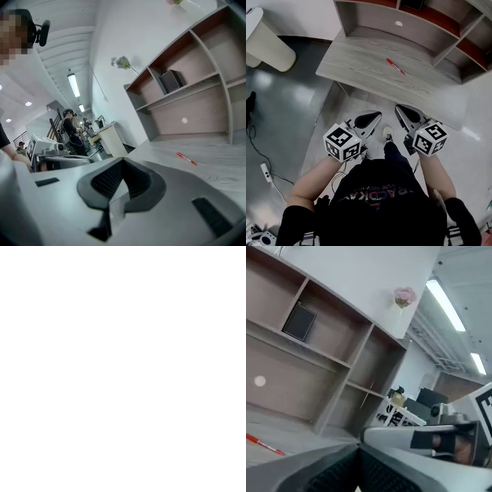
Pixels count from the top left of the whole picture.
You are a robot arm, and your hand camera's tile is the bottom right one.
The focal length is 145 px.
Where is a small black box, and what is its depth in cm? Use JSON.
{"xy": [299, 324], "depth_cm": 45.7}
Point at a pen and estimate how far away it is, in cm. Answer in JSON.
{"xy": [265, 446], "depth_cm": 35.3}
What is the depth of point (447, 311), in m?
1.971
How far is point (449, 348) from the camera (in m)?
4.205
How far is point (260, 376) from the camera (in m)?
0.506
